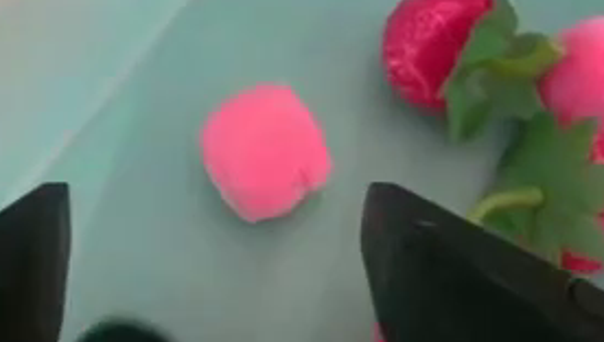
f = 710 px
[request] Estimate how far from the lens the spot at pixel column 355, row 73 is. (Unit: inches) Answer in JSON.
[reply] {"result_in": 8.0}
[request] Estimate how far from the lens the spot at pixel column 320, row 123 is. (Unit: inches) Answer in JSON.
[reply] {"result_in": 7.8}
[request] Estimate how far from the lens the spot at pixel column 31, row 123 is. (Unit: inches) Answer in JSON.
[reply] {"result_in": 7.1}
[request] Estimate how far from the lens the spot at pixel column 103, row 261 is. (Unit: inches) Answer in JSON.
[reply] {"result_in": 7.1}
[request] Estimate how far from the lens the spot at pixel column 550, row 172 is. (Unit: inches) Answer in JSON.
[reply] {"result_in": 6.9}
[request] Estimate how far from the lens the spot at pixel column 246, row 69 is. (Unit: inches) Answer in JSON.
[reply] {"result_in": 8.0}
